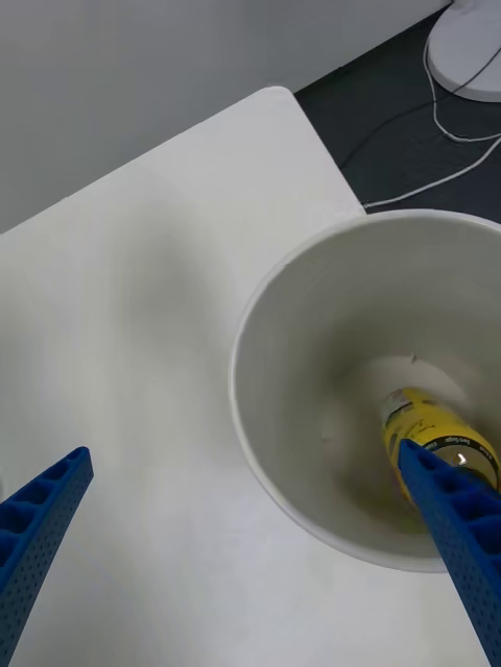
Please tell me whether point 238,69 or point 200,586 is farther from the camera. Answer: point 238,69
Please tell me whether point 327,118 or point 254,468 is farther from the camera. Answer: point 327,118
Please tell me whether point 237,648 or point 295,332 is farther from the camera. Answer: point 237,648
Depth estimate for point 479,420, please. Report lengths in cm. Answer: 39.6
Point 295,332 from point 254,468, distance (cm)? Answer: 13.3
